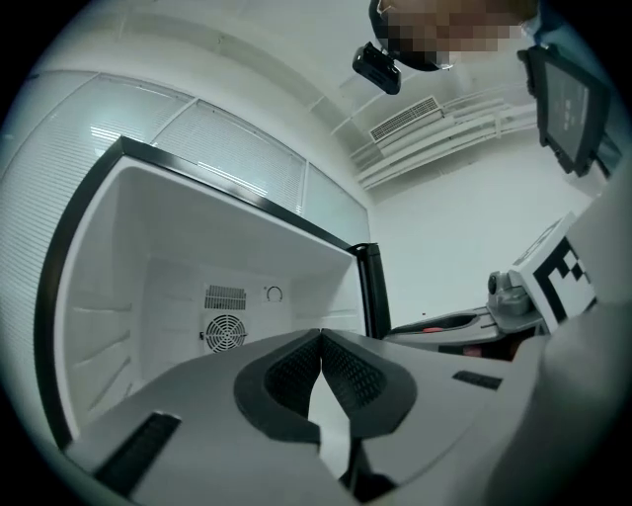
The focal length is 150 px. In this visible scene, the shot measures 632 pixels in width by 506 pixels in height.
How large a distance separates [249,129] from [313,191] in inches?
28.83

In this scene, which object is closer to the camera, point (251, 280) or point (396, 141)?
point (251, 280)

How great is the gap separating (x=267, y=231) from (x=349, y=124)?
237.6 cm

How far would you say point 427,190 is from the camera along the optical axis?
1.63m

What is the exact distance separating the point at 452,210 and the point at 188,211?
2.17 m

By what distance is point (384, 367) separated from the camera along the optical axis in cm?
6.1

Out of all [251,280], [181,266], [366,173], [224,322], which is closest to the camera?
[181,266]

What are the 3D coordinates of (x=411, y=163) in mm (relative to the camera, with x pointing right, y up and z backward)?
(1187, 1148, -1517)

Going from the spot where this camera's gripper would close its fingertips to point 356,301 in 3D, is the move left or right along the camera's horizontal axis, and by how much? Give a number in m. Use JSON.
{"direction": "right", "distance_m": 0.072}

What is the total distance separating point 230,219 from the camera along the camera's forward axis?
154mm

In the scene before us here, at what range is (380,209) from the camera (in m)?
2.10

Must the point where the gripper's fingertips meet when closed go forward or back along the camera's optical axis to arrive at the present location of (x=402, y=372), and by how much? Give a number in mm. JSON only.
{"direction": "back", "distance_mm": 52}

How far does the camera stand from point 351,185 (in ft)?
5.83

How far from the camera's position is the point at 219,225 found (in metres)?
0.16

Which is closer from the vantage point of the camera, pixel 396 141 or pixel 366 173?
pixel 396 141

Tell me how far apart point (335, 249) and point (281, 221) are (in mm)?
115

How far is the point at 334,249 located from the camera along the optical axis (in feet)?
0.84

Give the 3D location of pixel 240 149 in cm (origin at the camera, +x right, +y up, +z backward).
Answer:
(-51.6, 71.1, -82.1)

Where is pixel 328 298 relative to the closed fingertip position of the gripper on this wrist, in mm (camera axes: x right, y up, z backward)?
(18, -46, -217)

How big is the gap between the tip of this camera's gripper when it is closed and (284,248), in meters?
0.15

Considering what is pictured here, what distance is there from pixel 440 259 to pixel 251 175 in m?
1.96

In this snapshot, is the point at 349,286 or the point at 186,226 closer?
the point at 186,226

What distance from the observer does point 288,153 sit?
44.91 inches

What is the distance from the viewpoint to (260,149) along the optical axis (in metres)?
0.94

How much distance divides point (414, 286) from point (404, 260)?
337 millimetres

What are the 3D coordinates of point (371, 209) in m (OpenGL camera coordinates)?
(0.813, 0.676, -2.078)

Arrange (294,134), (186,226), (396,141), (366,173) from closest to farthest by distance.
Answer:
1. (186,226)
2. (294,134)
3. (396,141)
4. (366,173)
